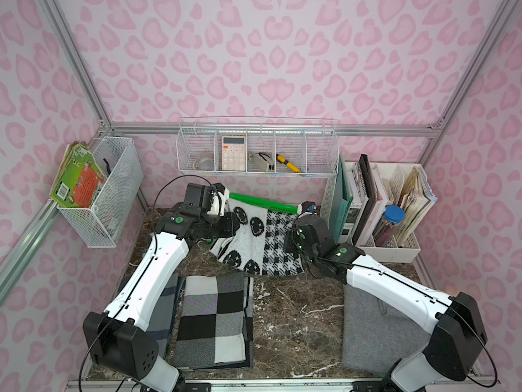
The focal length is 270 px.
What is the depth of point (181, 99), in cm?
91.0
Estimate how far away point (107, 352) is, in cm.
45.6
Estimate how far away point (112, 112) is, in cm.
93.8
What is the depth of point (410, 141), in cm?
102.9
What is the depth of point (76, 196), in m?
0.73
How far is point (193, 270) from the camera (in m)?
1.02
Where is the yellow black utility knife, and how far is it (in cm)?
(291, 167), 99.5 cm
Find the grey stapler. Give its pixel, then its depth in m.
(267, 164), 0.909 m
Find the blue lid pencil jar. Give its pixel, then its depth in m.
(384, 235), 0.981 m
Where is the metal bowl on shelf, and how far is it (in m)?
(203, 164), 0.963 m
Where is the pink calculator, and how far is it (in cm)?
(233, 147), 96.4 cm
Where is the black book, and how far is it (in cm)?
(364, 163), 93.5 cm
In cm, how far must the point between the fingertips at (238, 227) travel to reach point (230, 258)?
9.6
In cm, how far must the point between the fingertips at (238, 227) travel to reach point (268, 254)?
13.4
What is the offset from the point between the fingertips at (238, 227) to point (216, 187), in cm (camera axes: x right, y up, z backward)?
-5.4, 10.7, 8.0
